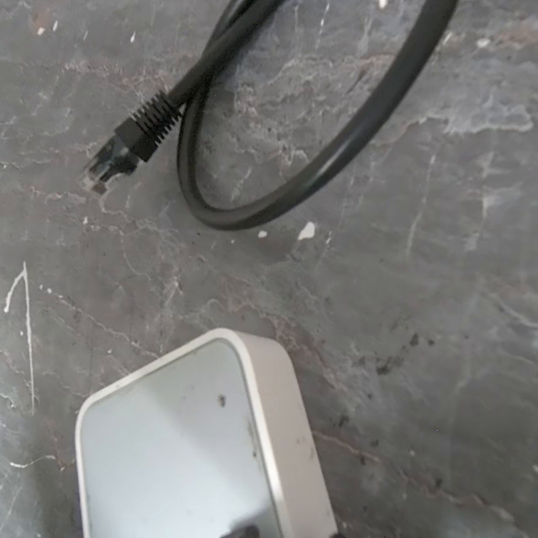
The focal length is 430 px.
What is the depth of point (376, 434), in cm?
10.9
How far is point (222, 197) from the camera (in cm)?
14.8
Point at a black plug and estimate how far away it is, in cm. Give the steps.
Position in the image: (137, 136)
Edges: (93, 191), (168, 99)
Span in pixels = √((168 − 93)² + (191 − 99)²) = 119 px
True span ≈ 4.1 cm
Distance from the camera = focal length × true span / span in pixels = 430 × 4.1 / 119 = 14.8 cm
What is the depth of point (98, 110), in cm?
19.4
